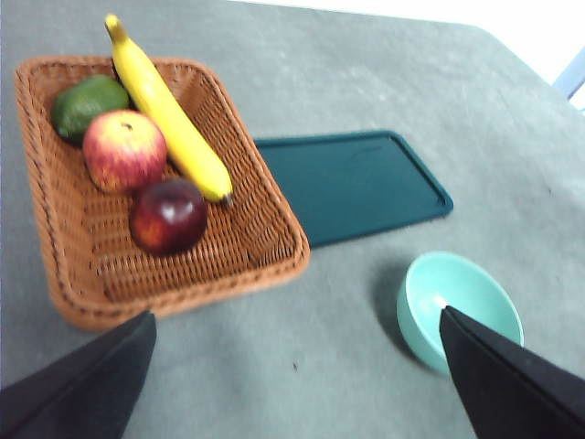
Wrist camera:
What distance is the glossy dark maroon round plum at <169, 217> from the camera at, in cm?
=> 32.9 centimetres
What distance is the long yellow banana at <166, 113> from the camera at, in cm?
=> 41.3 centimetres
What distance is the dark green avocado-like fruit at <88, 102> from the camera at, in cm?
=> 38.3 centimetres
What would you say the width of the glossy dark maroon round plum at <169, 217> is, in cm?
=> 6.2 centimetres
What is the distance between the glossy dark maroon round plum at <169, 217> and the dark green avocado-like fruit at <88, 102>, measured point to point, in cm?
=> 14.9 centimetres
